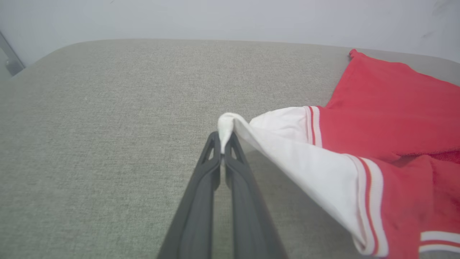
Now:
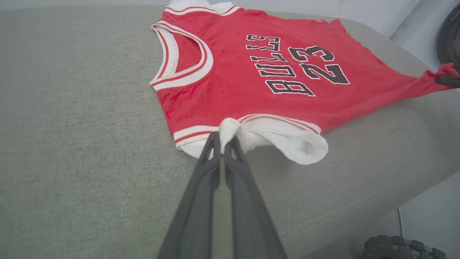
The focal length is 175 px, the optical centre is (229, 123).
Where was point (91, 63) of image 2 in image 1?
[156, 99]
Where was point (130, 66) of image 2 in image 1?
[193, 106]
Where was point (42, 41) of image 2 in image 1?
[115, 72]
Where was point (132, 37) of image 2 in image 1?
[198, 74]
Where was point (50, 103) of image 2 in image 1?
[108, 142]
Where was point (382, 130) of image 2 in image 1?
out of view
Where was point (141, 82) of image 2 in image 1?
[204, 127]
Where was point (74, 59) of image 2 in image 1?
[140, 94]
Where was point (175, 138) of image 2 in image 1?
hidden
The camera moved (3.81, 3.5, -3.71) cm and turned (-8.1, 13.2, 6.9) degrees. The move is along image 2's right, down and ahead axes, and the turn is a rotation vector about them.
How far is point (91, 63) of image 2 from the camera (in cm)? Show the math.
Same point in image 1: (156, 99)
Lens distortion: too large to triangulate
Estimated depth ≈ 22.5 cm
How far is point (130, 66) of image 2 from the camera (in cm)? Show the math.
Same point in image 1: (193, 106)
Lens distortion: small
Without the rotation = (193, 106) rotated by (8.1, -13.2, -6.9) degrees = (143, 86)
Disparity in y = 86 - 66 = 20 px
Pixels from centre = 86 - 123 = -37 px
Depth = (focal length × move down - pixels from centre × move ahead) / disparity = (175 × 3.5 - (-37) × (-3.71)) / 20 = (612.5 - 137.27) / 20 = 475.23 / 20 = 23.8 cm
